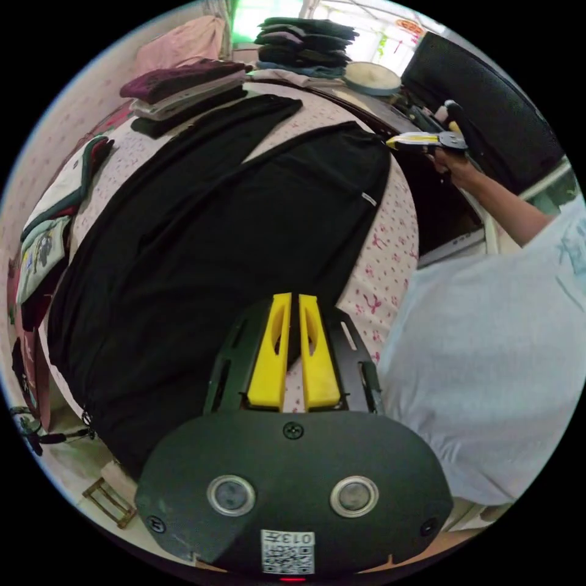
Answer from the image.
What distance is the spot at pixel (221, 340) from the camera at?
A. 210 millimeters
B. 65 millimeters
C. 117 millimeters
A. 210 millimeters
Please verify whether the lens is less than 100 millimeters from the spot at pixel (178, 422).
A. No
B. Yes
A. No
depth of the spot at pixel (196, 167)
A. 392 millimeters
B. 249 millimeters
B. 249 millimeters
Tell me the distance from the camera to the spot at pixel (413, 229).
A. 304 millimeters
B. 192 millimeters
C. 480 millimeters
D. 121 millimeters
A. 304 millimeters
